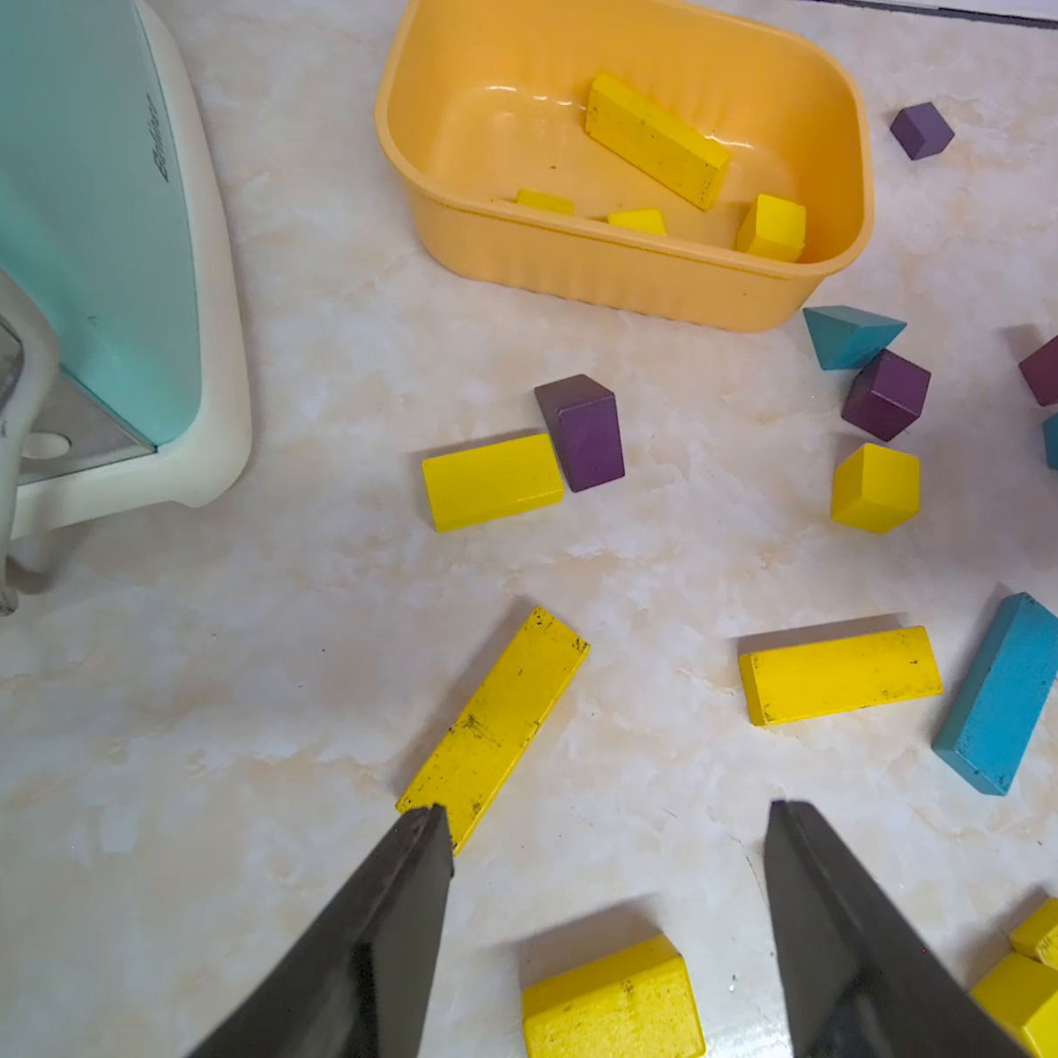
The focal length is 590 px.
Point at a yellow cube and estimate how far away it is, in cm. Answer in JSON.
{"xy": [875, 487], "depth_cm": 28.6}
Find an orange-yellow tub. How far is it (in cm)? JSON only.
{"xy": [493, 68], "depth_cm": 35.3}
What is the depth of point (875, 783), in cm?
26.8
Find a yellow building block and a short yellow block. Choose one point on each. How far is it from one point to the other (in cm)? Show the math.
Yellow building block: at (475, 758), depth ≈ 23.2 cm
Short yellow block: at (628, 122), depth ≈ 34.5 cm
Gap in the image plane ≈ 30.9 cm
Depth gap = 34.5 − 23.2 = 11.3 cm
Total distance = √(gap in the image plane² + depth gap²) = √(30.9² + 11.3²) = 32.9 cm
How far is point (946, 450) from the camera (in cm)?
33.8
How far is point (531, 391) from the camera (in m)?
0.306
